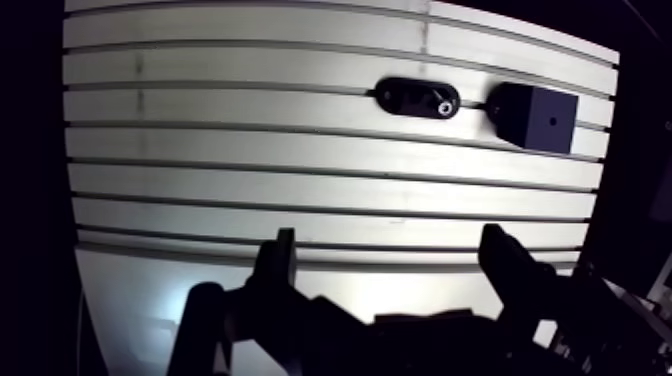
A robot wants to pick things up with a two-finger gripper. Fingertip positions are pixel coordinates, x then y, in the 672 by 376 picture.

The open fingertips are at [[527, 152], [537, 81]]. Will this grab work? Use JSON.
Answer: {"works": true}

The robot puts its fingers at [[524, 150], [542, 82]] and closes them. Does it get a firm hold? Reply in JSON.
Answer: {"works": true}

